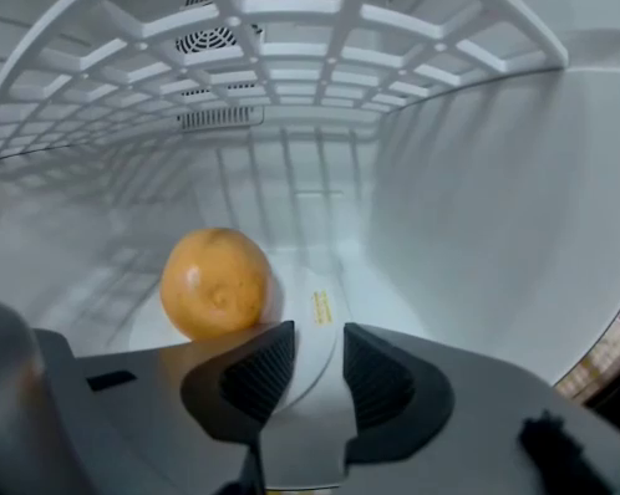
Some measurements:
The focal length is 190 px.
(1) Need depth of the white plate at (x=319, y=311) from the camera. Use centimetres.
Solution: It's about 15.2 centimetres away.
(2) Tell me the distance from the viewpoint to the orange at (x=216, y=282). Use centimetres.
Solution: 8.9 centimetres.
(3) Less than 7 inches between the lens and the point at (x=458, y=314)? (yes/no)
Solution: Yes
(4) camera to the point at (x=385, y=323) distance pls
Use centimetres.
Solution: The point at (x=385, y=323) sits about 13.4 centimetres away.
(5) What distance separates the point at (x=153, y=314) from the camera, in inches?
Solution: Roughly 5.4 inches.
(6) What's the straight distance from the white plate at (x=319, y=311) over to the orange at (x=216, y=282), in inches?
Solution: Somewhere around 3.5 inches.
